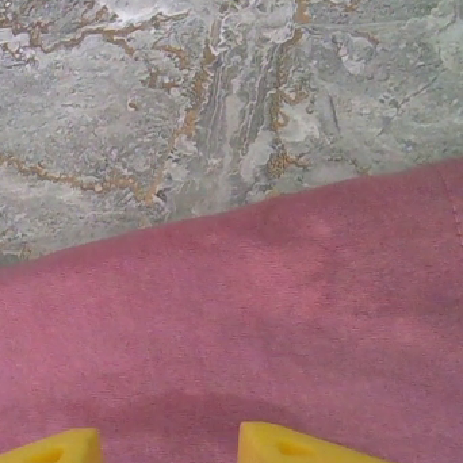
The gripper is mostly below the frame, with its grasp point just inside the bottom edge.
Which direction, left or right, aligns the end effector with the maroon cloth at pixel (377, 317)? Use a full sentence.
The maroon cloth lies to the gripper's right.

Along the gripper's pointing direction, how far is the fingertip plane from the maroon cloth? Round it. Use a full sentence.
For the fingertips to be even with the maroon cloth, the arm must advance 5cm.

